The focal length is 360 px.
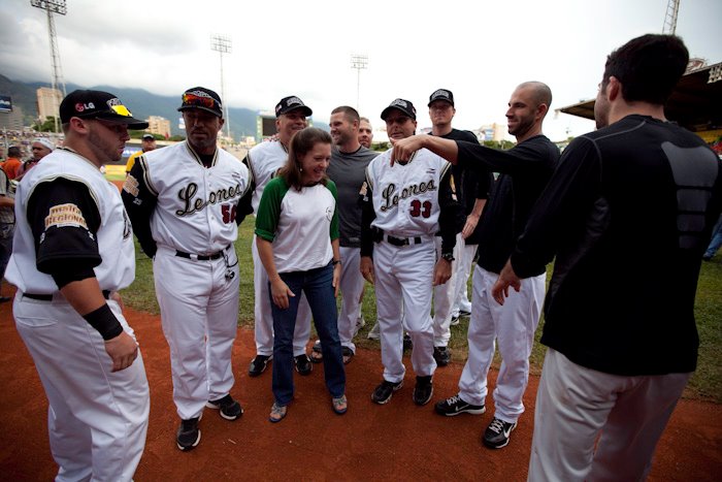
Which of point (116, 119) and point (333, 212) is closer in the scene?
point (116, 119)

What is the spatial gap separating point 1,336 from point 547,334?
6.01 meters

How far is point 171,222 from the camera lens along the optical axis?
2688mm

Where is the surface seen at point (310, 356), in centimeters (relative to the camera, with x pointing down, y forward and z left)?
(133, 414, 58)

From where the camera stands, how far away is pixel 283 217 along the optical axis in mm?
2883

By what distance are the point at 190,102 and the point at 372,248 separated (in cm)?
192

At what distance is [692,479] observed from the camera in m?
2.52

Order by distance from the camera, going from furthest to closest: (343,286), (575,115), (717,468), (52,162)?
(575,115)
(343,286)
(717,468)
(52,162)

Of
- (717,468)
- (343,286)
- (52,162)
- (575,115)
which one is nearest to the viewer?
(52,162)

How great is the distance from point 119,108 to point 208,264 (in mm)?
1202

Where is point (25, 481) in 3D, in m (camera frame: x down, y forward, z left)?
(1.62, 2.42, 2.26)

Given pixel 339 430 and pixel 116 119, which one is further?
pixel 339 430

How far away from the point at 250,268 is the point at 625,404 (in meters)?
6.63

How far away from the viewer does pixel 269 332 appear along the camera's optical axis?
3848 millimetres

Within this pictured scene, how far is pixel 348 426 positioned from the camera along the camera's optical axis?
299 centimetres

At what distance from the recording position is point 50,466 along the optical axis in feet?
8.39

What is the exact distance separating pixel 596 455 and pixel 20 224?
10.1ft

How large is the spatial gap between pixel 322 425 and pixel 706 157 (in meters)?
2.99

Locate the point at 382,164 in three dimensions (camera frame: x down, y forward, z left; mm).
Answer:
(-695, 3266, -192)

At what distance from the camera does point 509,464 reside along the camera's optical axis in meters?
2.63

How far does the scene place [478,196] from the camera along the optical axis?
4703 mm

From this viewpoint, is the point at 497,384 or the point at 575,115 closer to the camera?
the point at 497,384

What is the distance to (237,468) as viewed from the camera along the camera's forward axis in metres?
2.56
